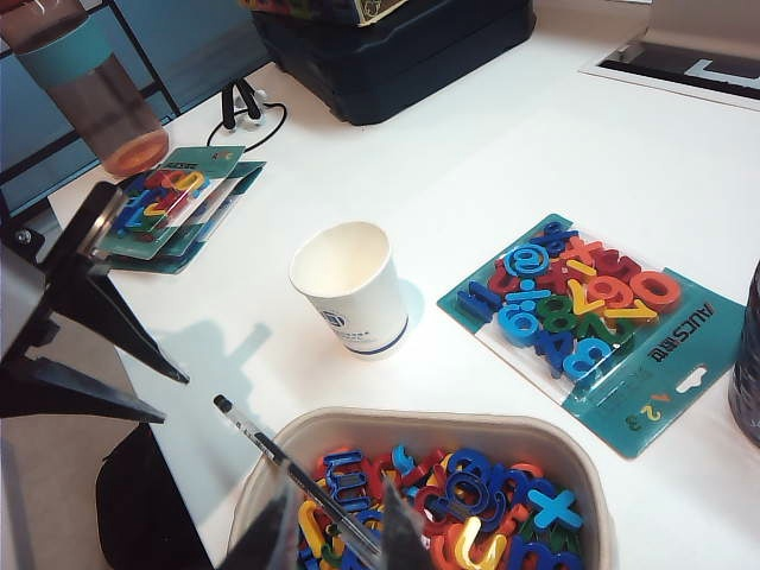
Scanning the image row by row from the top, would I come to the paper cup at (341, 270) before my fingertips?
Yes

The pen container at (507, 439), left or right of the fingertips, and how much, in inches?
Right by 2.8 in

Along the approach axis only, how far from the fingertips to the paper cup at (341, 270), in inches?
11.3 in

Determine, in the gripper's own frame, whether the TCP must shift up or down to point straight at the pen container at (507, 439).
Down

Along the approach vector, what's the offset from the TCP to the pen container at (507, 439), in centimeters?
14.2 cm

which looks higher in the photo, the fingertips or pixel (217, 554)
The fingertips

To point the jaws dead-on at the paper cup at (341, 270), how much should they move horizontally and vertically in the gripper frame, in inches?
Left by 1.2 in; down by 4.8 in

